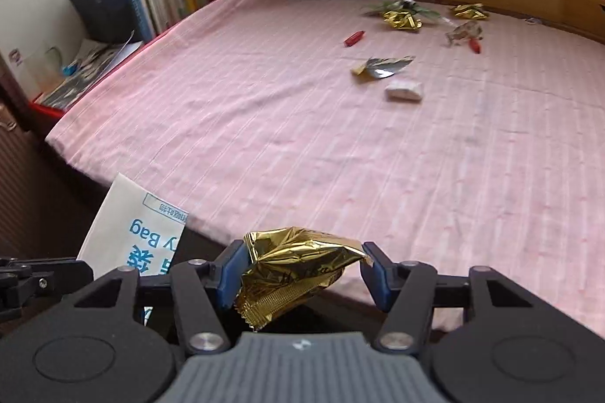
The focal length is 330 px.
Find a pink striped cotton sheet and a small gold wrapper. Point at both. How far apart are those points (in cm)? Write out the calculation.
Pink striped cotton sheet: at (520, 165), depth ≈ 25.6 cm
Small gold wrapper: at (295, 262), depth ≈ 12.9 cm
Offset across the image ≈ 20.9 cm
Depth offset = 25.6 − 12.9 = 12.7 cm
Total distance = √(offset across the image² + depth offset²) = √(20.9² + 12.7²) = 24.5 cm
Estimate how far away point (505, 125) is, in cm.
29.3
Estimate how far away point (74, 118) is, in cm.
42.1
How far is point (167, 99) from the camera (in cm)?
45.2
